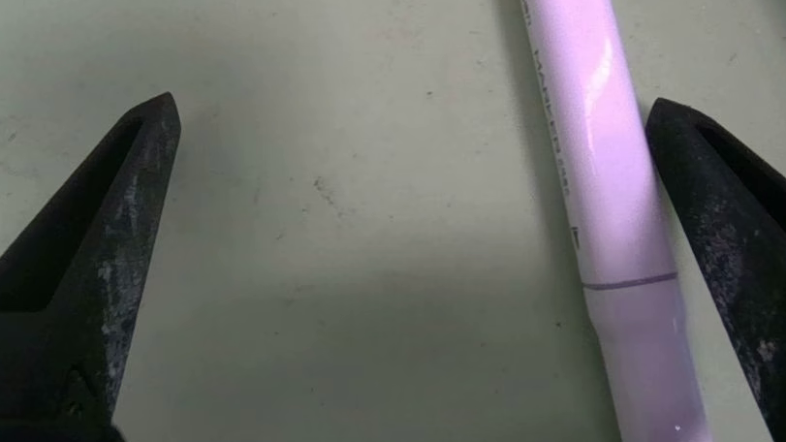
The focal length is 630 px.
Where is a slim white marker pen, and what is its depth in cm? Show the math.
Pixel: (612, 197)
Endpoints: (553, 137), (640, 118)
Size in the image = sqrt((640 - 553)^2 + (137 - 118)^2) = 89 px
True size ≈ 1.6 cm
Depth = focal length * true size / size in the image = 630 * 1.6 / 89 = 11.3 cm
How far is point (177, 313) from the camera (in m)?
0.127
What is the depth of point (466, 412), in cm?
12.1
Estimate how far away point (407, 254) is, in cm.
12.6
